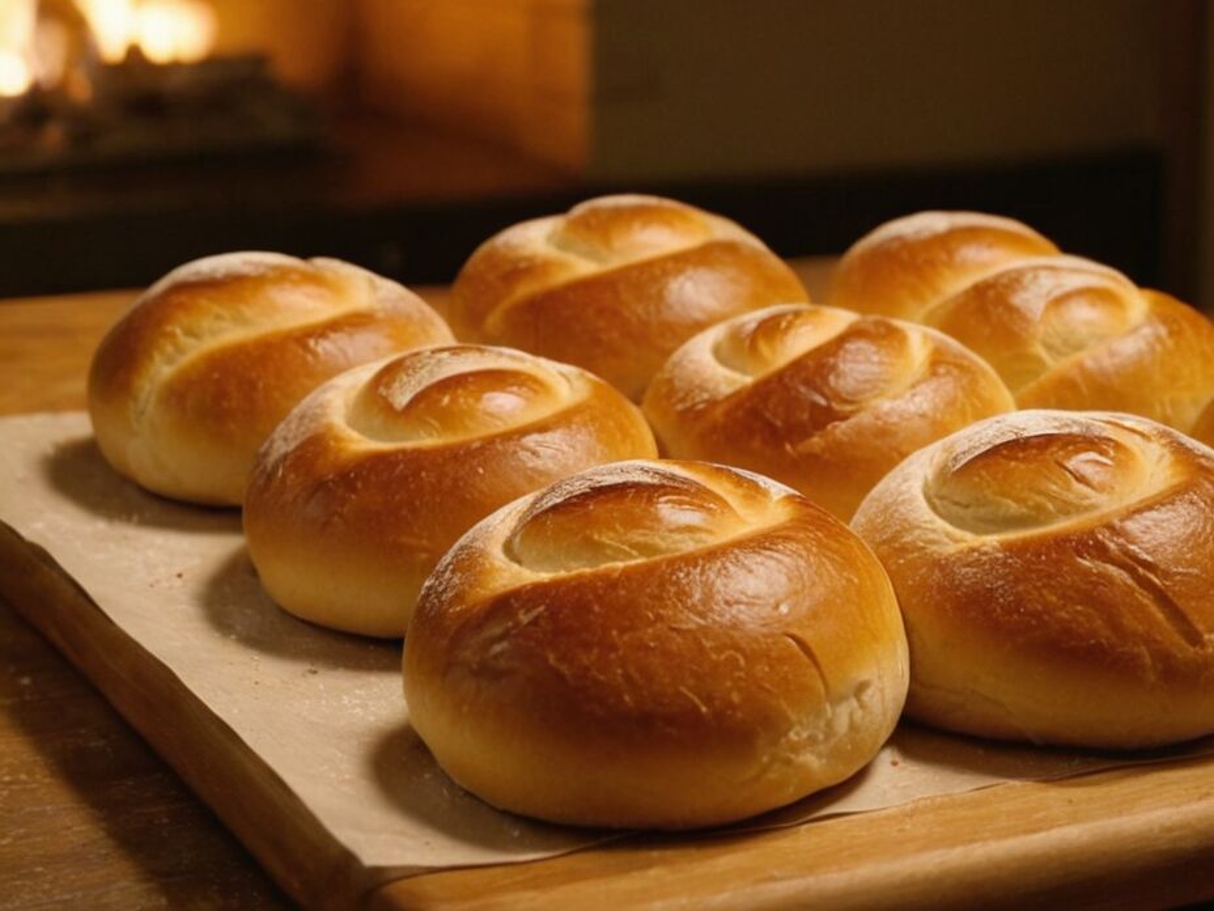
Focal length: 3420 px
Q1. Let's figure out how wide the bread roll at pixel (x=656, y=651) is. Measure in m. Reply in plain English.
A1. The span of the bread roll at pixel (x=656, y=651) from edge to edge is 0.105 metres.

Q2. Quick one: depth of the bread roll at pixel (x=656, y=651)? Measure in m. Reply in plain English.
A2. The camera's distance to the bread roll at pixel (x=656, y=651) comes out to 0.712 metres.

